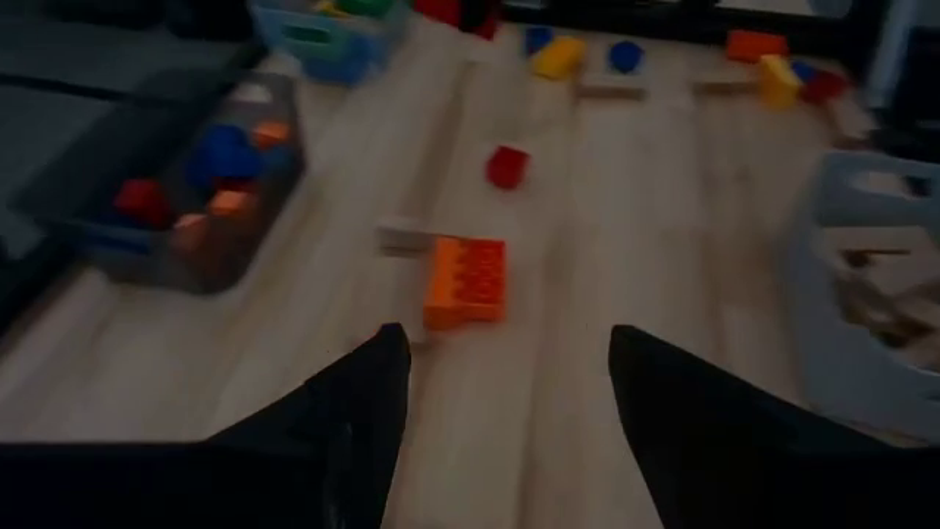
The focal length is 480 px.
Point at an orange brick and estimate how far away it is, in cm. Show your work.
Pixel: (752, 44)
Opposite edges: (728, 44), (787, 52)
Span in pixels = √((787 − 728)² + (52 − 44)²) = 60 px
Actual span ≈ 7.0 cm
Distance from the camera = focal length × actual span / span in pixels = 480 × 7.0 / 60 = 56.0 cm
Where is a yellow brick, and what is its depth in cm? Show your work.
Pixel: (555, 60)
Opposite edges: (548, 44), (571, 72)
Span in pixels = √((571 − 548)² + (72 − 44)²) = 36 px
Actual span ≈ 4.4 cm
Distance from the camera = focal length × actual span / span in pixels = 480 × 4.4 / 36 = 58.7 cm
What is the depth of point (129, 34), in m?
2.26
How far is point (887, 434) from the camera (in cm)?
30.7
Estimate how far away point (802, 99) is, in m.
0.55
